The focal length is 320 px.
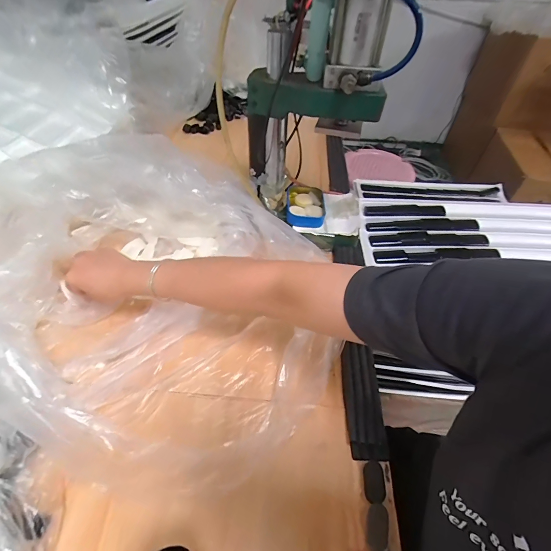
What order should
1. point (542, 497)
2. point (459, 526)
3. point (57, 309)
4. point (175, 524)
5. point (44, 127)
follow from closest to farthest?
point (542, 497)
point (459, 526)
point (175, 524)
point (57, 309)
point (44, 127)

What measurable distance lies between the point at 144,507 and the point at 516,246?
0.785 metres

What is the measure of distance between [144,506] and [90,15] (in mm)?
838

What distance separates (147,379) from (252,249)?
0.830 feet

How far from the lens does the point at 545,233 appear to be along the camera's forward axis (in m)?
0.710

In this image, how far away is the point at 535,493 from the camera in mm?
186

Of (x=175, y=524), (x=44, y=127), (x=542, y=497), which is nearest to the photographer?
(x=542, y=497)

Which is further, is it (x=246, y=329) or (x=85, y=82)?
(x=85, y=82)

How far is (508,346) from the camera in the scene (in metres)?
0.191

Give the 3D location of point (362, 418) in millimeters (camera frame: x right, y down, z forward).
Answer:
(104, 170, 375)

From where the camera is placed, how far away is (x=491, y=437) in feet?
0.691

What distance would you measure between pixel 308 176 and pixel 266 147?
1.001 feet

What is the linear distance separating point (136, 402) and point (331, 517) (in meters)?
0.251

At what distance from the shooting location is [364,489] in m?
0.339

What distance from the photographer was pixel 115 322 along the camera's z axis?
0.468 meters

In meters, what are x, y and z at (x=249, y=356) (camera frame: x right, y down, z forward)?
(-0.035, 0.111, 0.435)

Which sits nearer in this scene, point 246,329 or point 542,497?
point 542,497

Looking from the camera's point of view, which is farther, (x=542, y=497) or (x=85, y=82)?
(x=85, y=82)

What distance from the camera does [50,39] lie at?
23.02 inches

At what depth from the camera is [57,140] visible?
58.9cm

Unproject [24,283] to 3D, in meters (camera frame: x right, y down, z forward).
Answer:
(-0.327, 0.010, 0.410)

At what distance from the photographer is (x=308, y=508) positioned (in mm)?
322

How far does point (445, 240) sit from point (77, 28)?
2.732 feet
